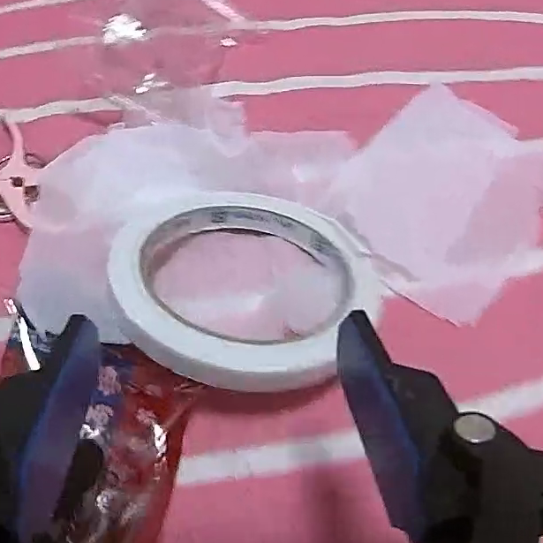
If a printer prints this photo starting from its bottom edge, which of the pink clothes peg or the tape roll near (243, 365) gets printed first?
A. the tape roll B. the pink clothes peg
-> A
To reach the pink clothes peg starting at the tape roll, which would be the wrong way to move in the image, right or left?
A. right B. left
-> A
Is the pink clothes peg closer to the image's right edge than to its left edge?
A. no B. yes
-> A
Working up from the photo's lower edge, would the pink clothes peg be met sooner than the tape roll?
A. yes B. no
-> B
